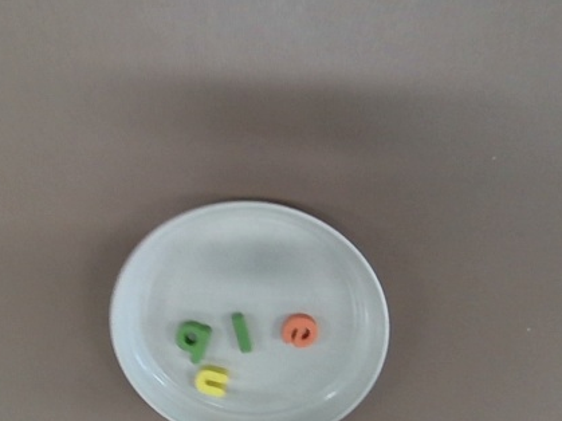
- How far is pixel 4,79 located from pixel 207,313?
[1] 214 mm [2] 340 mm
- 1
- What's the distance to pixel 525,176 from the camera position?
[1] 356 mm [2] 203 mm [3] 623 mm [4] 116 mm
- 1
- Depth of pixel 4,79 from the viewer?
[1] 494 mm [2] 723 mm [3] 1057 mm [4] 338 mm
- 4
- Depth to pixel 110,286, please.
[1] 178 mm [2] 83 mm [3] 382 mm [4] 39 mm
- 3
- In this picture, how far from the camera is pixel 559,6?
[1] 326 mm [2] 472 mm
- 1
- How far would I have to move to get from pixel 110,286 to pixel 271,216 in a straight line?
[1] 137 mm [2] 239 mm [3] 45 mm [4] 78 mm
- 1
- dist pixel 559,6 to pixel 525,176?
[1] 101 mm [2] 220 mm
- 1
